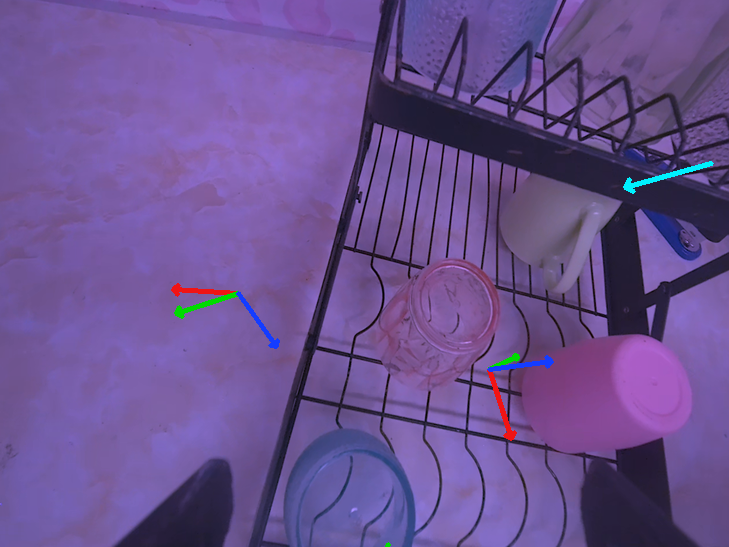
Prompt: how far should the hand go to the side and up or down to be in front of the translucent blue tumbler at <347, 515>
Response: 3.9 centimetres left / 20.8 centimetres down

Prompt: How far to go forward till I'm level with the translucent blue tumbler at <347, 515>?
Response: 12.4 centimetres

